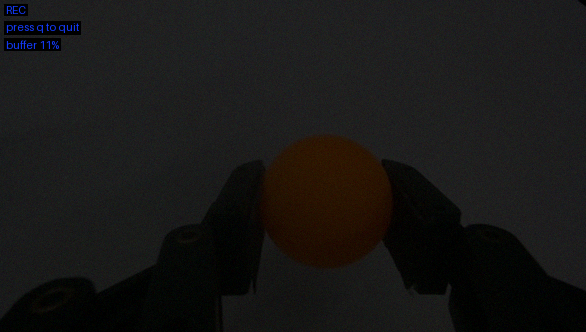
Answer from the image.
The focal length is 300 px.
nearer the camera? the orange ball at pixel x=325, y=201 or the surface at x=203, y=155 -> orange ball at pixel x=325, y=201
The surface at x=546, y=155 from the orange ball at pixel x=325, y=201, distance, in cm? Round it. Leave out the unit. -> 24
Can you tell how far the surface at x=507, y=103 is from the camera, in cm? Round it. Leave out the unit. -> 24
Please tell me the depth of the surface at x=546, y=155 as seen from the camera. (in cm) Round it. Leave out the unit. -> 22
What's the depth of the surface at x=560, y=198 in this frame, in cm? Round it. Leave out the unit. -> 21
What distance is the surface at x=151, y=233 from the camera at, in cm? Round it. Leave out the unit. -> 14
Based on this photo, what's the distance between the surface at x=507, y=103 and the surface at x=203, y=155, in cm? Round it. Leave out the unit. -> 24
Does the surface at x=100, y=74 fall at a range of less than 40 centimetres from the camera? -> Yep
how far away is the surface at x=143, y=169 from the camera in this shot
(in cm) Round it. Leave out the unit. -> 16
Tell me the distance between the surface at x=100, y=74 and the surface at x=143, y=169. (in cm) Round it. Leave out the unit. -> 7
